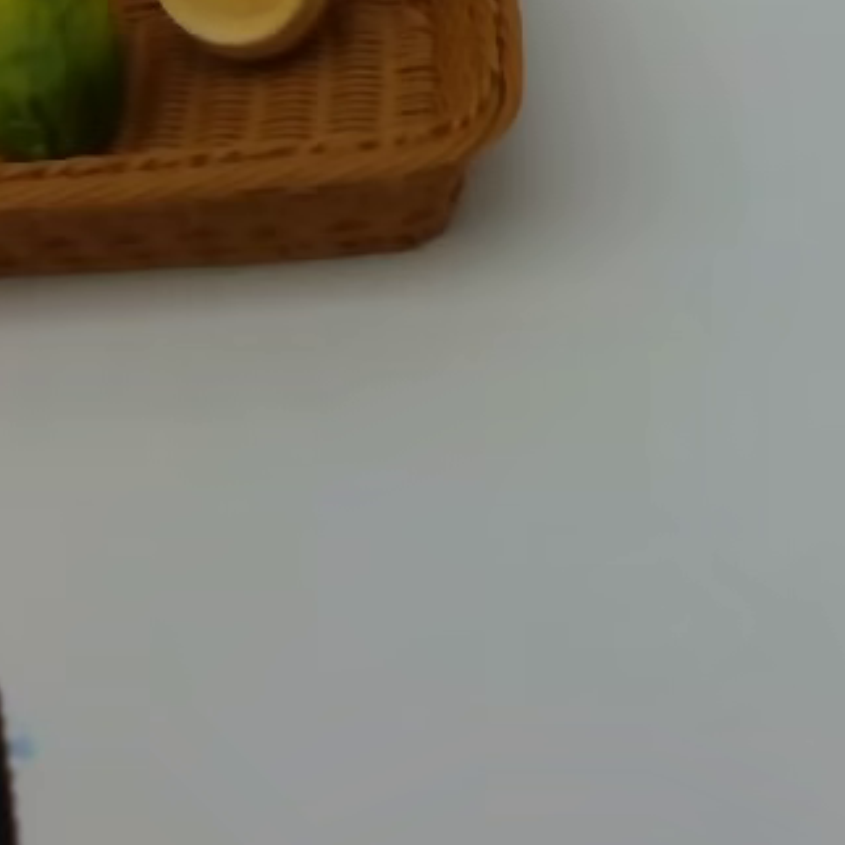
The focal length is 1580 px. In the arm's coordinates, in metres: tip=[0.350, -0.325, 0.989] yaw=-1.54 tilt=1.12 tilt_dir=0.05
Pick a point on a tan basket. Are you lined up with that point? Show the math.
Tan basket: pixel (434, 174)
Where the gripper would land, going straight down: below the picture
Gap right in the picture ~ -0.027 m
Gap up in the picture ~ 0.312 m
Picture right, in the arm's axes = (cos(yaw), sin(yaw)) = (cos(-1.54), sin(-1.54)) = (0.031, -1.000)
Picture up, in the arm's axes = (-sin(yaw), cos(yaw)) = (1.000, 0.031)
Move = gap right * picture right + gap up * picture up = -0.027 * (0.031, -1.000) + 0.312 * (1.000, 0.031) = (0.311, 0.037) m
New position = tip + move = (0.350, -0.325) + (0.311, 0.037) = (0.661, -0.288) m
Distance to move = sqrt(0.311**2 + 0.037**2) = 0.313 m
Lined up (within 0.02 m)? 0.313 >= 0.02, so no
